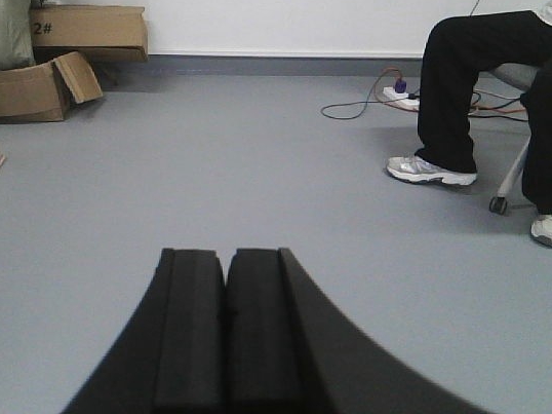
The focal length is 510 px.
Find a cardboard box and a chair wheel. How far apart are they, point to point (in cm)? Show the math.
Cardboard box: pixel (106, 33), depth ~ 228.9 cm
Chair wheel: pixel (498, 203), depth ~ 168.8 cm
Difference in the image plane ~ 159.7 cm
Depth difference = 228.9 - 168.8 = 60.1 cm
Total distance = sqrt(difference in the image plane**2 + depth difference**2) = sqrt(159.7**2 + 60.1**2) = 170.6 cm
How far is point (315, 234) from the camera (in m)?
1.577
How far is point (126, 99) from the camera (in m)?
2.444
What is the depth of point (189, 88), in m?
2.554
